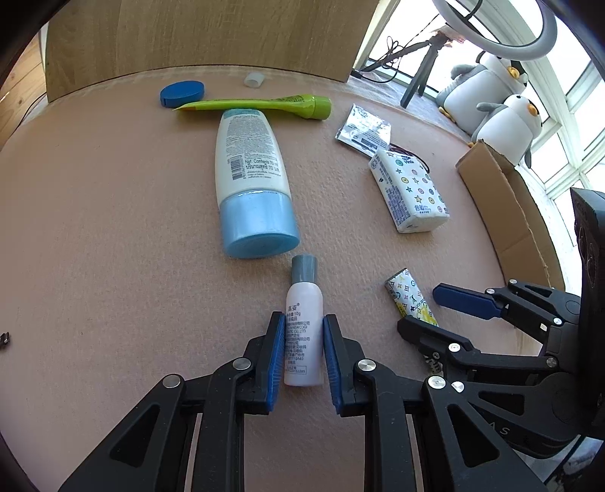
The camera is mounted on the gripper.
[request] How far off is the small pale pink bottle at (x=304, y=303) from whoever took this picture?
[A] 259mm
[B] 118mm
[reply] [B] 118mm
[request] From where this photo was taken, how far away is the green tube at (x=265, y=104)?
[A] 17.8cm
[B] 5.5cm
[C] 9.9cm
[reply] [A] 17.8cm
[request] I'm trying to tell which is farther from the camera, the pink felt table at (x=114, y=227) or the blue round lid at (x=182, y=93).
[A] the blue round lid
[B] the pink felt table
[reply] [A] the blue round lid
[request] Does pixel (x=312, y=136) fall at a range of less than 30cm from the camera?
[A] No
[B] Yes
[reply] [B] Yes
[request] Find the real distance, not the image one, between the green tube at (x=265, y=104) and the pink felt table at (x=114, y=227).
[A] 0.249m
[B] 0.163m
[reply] [B] 0.163m
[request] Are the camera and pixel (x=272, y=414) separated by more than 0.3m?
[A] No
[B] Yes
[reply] [A] No
